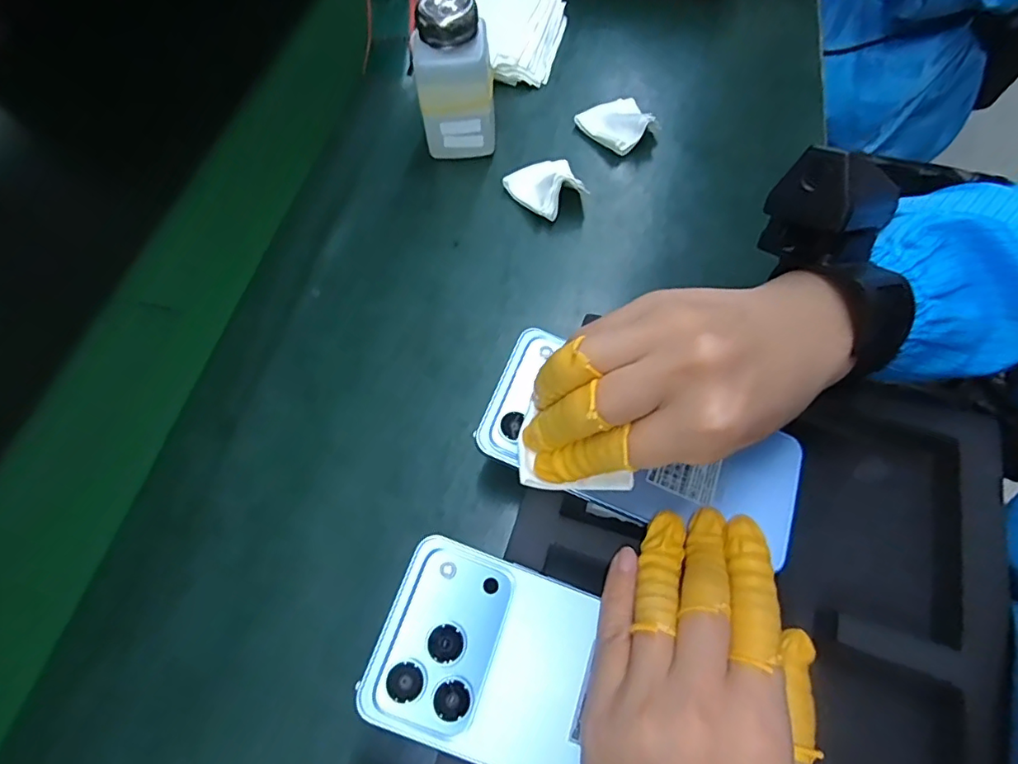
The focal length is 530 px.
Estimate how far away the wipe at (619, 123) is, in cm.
42.1
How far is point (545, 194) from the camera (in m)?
0.379
